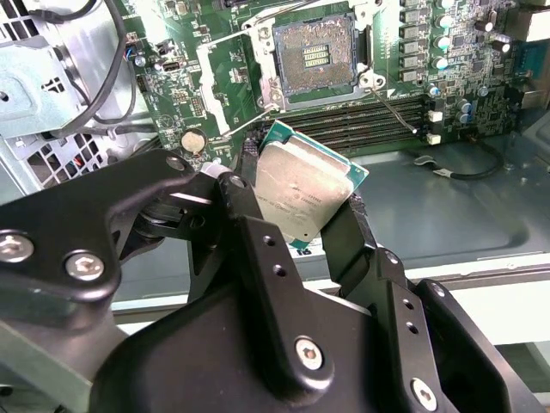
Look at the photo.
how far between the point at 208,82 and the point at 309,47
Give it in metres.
0.086 metres
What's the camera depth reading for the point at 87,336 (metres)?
0.060 metres
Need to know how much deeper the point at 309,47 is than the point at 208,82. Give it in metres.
0.034 metres
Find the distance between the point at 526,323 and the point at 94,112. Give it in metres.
0.299 metres
